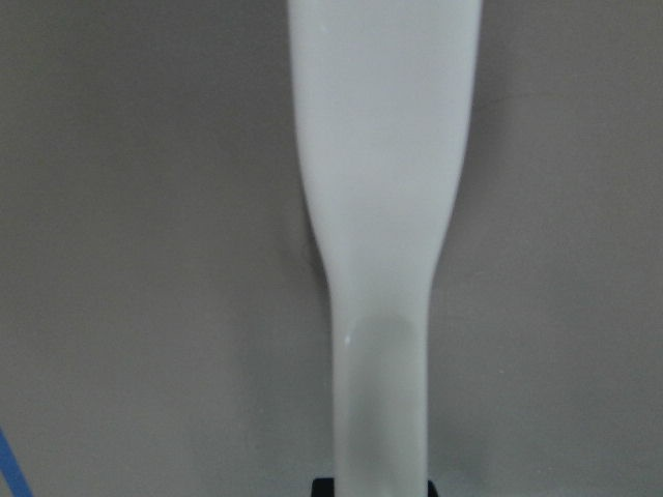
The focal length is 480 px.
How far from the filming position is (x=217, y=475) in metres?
0.236

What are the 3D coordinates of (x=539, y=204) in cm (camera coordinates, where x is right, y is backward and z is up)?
(7.6, -17.7, 1.6)

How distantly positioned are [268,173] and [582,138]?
4.37 inches

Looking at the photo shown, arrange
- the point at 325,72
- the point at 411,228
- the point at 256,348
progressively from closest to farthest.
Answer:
1. the point at 325,72
2. the point at 411,228
3. the point at 256,348

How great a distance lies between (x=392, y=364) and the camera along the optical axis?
19.2 centimetres

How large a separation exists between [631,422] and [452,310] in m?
0.110

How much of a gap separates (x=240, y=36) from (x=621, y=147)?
13.6cm

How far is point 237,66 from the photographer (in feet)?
0.514

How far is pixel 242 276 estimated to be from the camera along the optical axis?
0.622ft

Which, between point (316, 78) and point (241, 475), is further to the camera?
point (241, 475)

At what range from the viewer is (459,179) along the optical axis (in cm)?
17.4

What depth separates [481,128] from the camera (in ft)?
0.543

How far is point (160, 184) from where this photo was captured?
6.82 inches

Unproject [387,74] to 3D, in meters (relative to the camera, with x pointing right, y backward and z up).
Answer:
(0.017, -0.148, 0.053)

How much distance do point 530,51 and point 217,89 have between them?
0.103m

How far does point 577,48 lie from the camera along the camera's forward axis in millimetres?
155

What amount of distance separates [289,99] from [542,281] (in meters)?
0.120

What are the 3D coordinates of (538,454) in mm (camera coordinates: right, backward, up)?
(99, -231, -100)

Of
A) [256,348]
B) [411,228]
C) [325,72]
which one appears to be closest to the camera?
[325,72]

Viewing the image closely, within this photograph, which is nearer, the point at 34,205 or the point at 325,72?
the point at 325,72

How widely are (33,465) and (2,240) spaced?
123 millimetres

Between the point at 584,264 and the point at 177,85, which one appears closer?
the point at 177,85

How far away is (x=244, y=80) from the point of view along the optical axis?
0.519 ft
